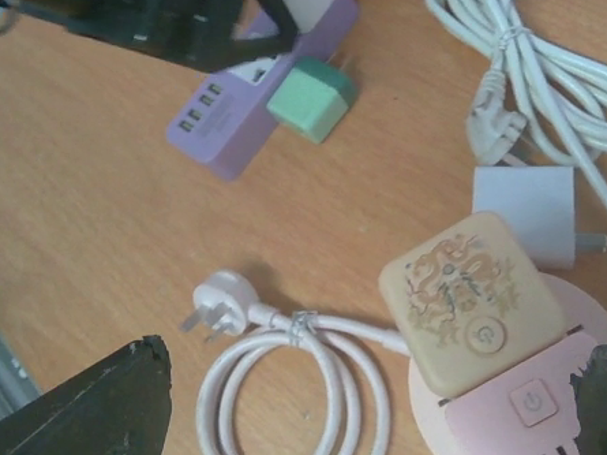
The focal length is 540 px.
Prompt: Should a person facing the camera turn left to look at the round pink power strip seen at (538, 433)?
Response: yes

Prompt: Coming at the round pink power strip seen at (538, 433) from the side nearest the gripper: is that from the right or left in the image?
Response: left

